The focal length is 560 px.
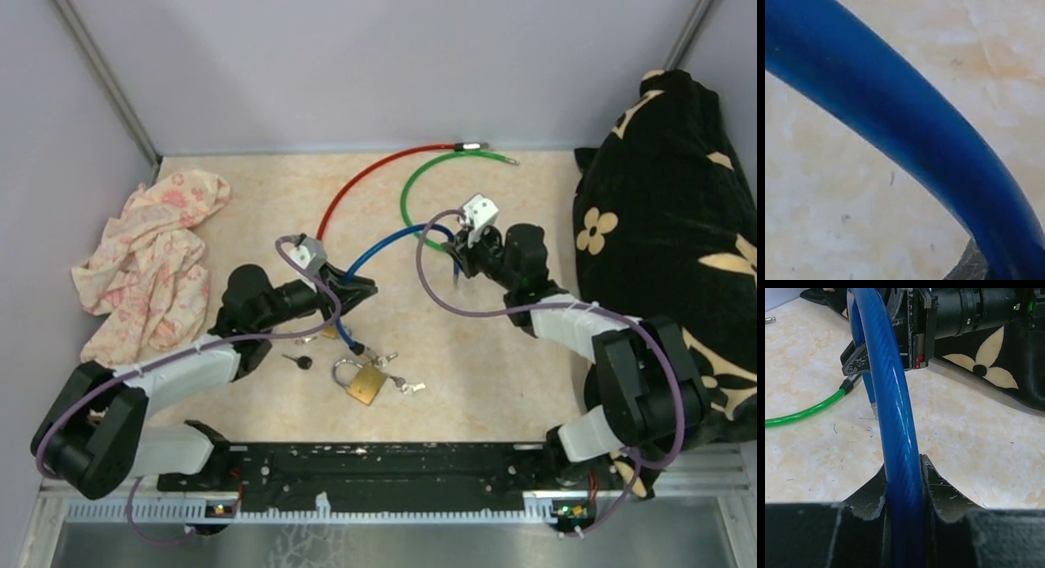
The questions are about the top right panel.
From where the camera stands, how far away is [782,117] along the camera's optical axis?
0.33m

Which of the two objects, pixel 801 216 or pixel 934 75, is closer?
pixel 801 216

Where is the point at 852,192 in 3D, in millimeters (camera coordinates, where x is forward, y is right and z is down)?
(306, -25, 27)

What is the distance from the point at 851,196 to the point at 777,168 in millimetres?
43

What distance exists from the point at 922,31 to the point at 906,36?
10 millimetres

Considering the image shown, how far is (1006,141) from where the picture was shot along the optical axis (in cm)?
31.0

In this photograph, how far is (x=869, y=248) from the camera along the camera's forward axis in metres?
0.29

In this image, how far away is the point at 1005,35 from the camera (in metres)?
0.35

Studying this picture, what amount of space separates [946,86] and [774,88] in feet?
0.31

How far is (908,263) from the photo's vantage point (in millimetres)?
283

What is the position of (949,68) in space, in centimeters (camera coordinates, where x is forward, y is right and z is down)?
(33.9, 2.7, -4.3)

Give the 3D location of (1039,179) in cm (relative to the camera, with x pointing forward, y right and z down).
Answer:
(29.6, 7.2, 2.1)

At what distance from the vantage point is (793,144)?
32.4 cm

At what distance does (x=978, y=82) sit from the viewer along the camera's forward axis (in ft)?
1.09

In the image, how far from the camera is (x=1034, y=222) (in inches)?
3.98

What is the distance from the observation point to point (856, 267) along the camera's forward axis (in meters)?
0.29

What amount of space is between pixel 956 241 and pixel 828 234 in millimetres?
63

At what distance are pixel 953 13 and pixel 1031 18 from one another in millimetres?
49

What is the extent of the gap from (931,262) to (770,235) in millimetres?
80
